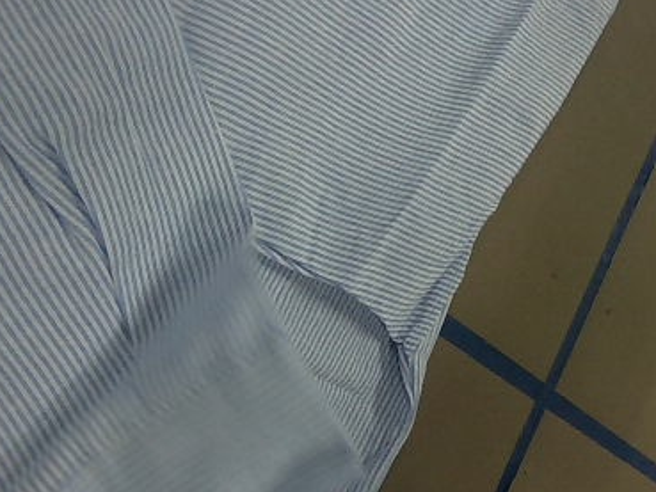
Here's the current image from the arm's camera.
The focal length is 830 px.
farther of the surface at <495, 354> and the surface at <299, 185>:
surface at <495, 354>
